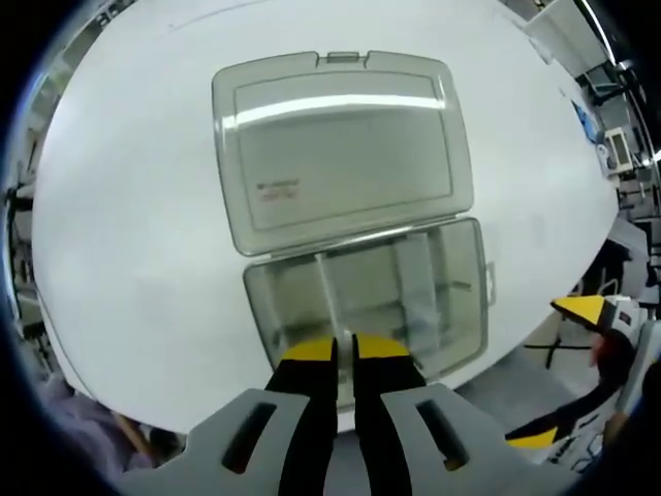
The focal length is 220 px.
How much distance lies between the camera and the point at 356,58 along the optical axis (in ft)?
0.342

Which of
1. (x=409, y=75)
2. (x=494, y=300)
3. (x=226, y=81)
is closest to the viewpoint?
(x=226, y=81)

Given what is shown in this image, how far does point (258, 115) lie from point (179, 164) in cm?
10.5

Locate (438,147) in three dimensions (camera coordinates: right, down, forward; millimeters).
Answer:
(71, -67, 136)

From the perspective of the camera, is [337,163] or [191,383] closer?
[337,163]

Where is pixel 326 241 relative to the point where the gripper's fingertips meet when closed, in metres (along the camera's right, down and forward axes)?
(-0.005, -0.050, 0.002)

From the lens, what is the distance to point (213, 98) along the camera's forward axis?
0.093 metres

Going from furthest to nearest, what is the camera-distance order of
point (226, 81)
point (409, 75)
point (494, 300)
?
point (494, 300) > point (409, 75) > point (226, 81)

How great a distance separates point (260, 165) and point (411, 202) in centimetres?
9.8

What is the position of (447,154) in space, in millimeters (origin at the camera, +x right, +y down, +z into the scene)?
(79, -63, 138)

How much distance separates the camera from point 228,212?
113mm

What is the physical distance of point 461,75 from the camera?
19.8 centimetres

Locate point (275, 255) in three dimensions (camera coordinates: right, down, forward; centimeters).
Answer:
(-3.6, 0.8, 12.0)

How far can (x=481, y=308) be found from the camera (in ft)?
0.464

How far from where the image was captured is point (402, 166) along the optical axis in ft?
0.441

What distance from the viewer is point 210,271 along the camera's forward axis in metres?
0.156

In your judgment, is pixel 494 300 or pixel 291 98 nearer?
pixel 291 98

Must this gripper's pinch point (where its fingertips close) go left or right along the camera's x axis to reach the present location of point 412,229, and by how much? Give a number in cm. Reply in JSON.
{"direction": "right", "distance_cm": 4.7}

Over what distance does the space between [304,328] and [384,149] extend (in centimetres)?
14.5

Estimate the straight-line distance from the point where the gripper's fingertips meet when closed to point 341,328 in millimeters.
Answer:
50

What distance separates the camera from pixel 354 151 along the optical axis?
5.03 inches

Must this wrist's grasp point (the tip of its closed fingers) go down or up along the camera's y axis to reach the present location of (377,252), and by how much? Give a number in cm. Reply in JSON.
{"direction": "up", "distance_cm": 4.1}

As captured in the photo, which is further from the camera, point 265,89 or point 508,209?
point 508,209

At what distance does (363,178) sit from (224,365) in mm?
193

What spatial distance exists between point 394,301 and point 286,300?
0.088 metres

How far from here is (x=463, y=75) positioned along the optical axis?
19.9cm

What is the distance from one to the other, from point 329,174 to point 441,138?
0.287 feet
